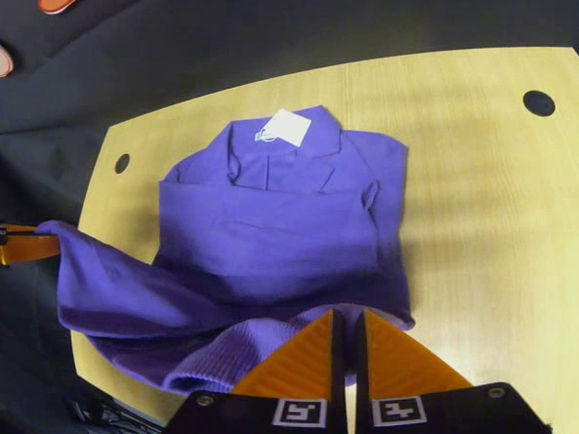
Need the farther of the spot at (179, 123) and the spot at (358, 4) from the camera.
the spot at (179, 123)
Need the farther of the spot at (256, 43) and the spot at (486, 11) from the camera.
the spot at (256, 43)
Checking: how far is the spot at (440, 92) from my camera right now?
about 16.5 inches
Tell me the distance between the camera and the spot at (219, 294).
about 16.2 inches
